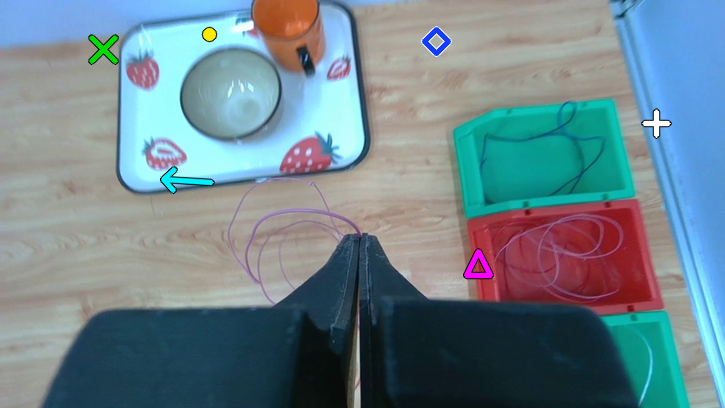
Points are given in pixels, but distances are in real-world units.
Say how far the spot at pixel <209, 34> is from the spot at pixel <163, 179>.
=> 22.8 cm
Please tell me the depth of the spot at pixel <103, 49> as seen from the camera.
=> 56.1 cm
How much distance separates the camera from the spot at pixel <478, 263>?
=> 43.9 cm
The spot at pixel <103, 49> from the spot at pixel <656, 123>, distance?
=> 85.5 cm
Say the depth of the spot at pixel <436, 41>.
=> 53.9 cm
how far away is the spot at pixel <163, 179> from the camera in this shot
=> 51.0 cm
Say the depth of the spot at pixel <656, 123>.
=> 54.5 cm
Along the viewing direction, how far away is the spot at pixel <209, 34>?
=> 54.3 cm
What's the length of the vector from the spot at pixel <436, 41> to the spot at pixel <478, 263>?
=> 33.0 cm
